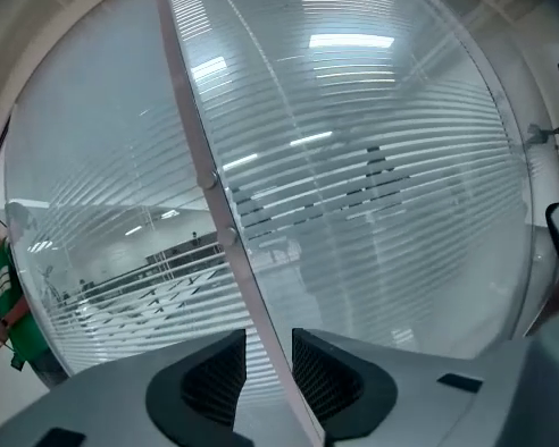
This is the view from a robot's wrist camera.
What's the distance from my viewpoint to the pale upright frame strip near <206, 162>?
(A) 0.147 m
(B) 0.078 m
(C) 0.278 m
(D) 0.041 m
C
What's the distance from my viewpoint to pixel <135, 190>?
(A) 0.079 m
(B) 0.516 m
(C) 0.276 m
(D) 0.148 m
C
What's the distance from my viewpoint to pixel <284, 195>?
(A) 0.580 m
(B) 0.295 m
B
